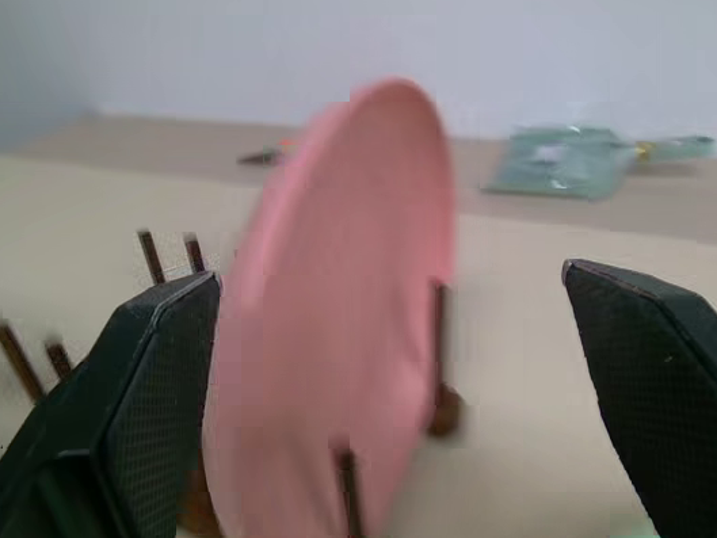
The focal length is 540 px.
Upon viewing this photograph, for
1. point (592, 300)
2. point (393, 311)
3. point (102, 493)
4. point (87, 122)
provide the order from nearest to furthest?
point (102, 493) < point (592, 300) < point (393, 311) < point (87, 122)

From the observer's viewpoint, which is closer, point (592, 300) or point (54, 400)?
point (54, 400)

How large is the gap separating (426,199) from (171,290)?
7.96 inches

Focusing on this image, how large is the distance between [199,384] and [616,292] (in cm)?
6.8

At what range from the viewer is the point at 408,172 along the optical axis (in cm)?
24.5

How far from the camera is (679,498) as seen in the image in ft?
0.23

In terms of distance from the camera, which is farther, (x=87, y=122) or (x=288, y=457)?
(x=87, y=122)

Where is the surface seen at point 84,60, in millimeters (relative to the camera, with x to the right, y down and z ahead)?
(-442, -338, 835)

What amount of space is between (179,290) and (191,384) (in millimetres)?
15

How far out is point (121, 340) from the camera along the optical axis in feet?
0.22

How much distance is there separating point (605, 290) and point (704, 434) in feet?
0.09

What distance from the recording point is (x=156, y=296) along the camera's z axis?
8.0 cm

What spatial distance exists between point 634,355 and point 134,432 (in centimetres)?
6.9

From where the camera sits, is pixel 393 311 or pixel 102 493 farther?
pixel 393 311

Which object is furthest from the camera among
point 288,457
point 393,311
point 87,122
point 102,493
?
point 87,122

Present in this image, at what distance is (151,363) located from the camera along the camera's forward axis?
0.222ft

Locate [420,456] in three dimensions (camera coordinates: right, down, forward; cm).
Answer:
(3.1, 9.4, 27.2)

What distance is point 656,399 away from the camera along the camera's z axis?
0.07 m

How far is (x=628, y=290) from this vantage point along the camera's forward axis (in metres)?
0.08

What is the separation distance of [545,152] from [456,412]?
0.35m

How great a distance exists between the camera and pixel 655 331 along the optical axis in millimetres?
73

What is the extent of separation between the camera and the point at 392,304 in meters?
0.26

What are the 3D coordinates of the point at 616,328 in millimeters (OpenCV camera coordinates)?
(40, 9, 85)
